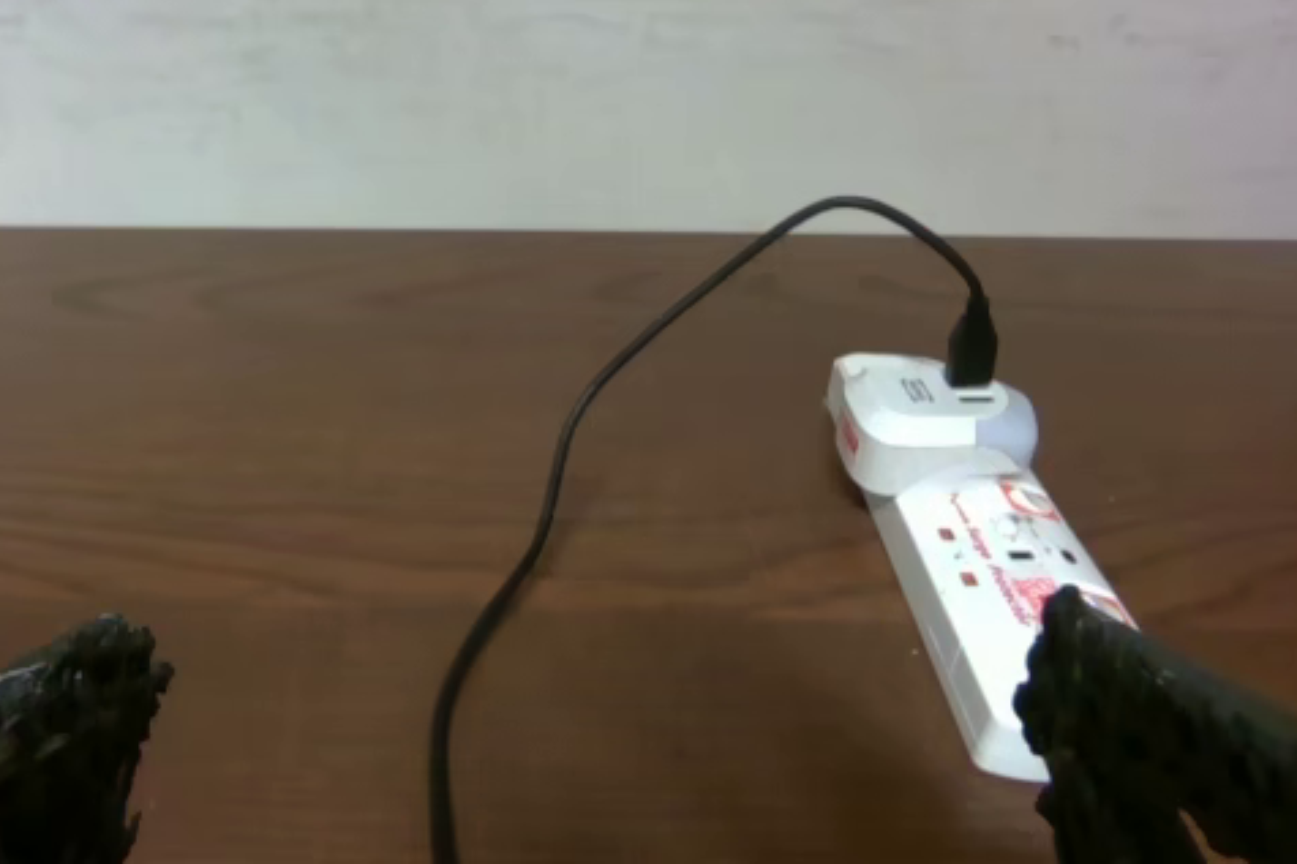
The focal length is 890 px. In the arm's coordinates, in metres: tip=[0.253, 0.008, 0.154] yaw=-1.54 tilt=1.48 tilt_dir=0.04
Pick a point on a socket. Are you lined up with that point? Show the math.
Socket: pixel (971, 576)
Going straight down, the gripper lands: below the picture
Gap right in the picture ≈ 0.126 m
Gap up in the picture ≈ 0.150 m
Picture right, in the arm's axes = (cos(yaw), sin(yaw)) = (cos(-1.54), sin(-1.54)) = (0.031, -1.000)
Picture up, in the arm's axes = (-sin(yaw), cos(yaw)) = (1.000, 0.031)
Move = gap right × picture right + gap up × picture up = 0.126 × (0.031, -1.000) + 0.150 × (1.000, 0.031) = (0.154, -0.121) m
Target = tip + move = (0.253, 0.008) + (0.154, -0.121) = (0.407, -0.113) m
Distance to move = √(0.154² + (-0.121)²) = 0.196 m
Lined up (within 0.02 m)? 0.196 ≥ 0.02, so no
